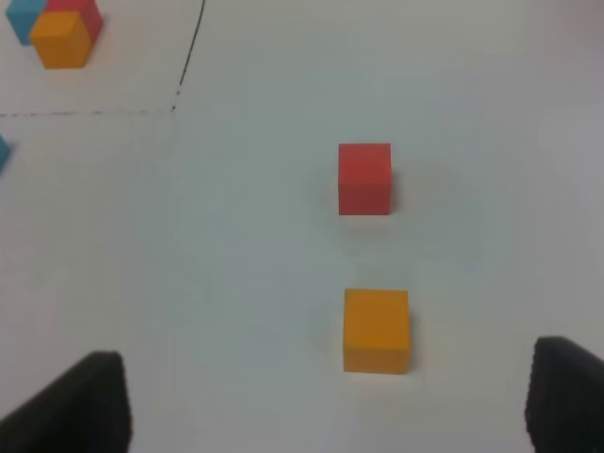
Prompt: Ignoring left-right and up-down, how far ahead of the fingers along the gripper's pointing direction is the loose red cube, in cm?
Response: 30.1 centimeters

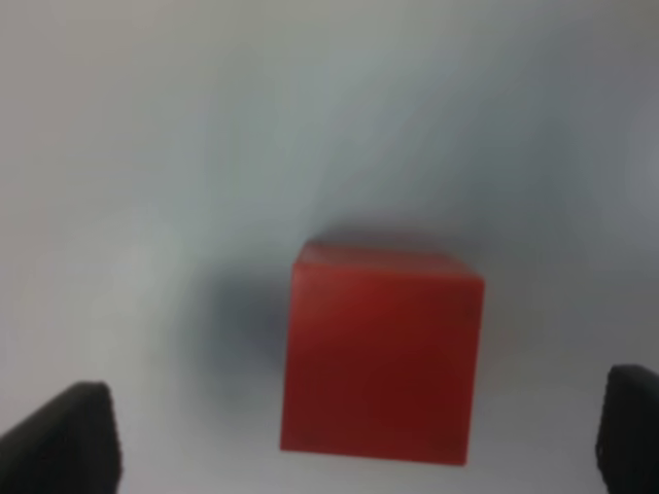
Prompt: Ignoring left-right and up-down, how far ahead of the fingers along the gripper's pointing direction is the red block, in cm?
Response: 1.5 centimeters

